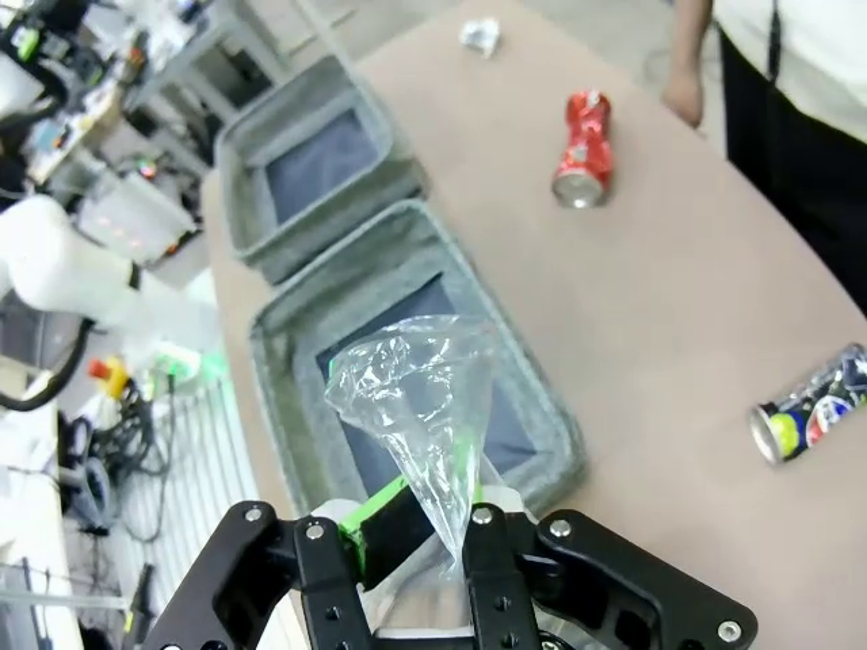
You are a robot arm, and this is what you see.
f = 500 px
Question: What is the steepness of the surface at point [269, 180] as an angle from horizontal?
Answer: 5°

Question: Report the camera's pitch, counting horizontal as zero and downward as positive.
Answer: 57°

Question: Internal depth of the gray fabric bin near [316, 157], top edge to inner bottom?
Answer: 81 mm

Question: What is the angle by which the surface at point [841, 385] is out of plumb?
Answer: 89°

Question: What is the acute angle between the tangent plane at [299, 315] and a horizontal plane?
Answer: 84°

